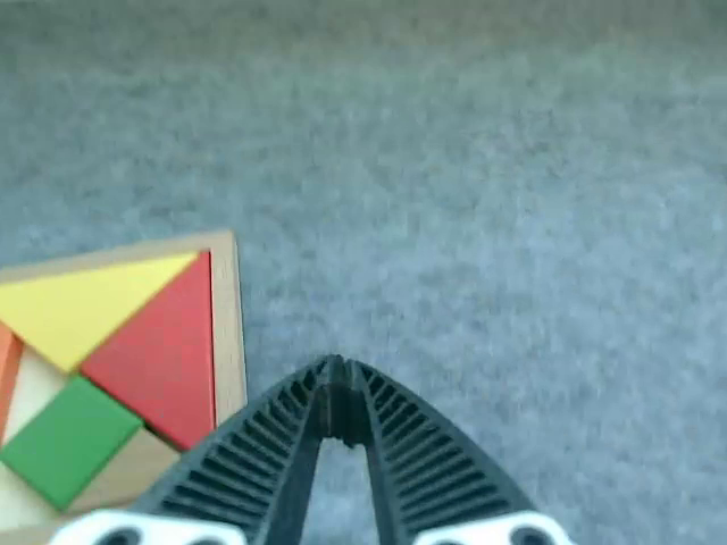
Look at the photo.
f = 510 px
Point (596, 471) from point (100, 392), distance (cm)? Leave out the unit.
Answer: 17.2
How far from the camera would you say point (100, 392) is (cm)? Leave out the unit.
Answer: 18.2
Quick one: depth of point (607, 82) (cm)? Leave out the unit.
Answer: 30.1
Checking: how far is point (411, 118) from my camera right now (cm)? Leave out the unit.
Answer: 28.6
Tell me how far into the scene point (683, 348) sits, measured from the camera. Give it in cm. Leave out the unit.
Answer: 19.6
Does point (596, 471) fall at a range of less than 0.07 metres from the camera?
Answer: no
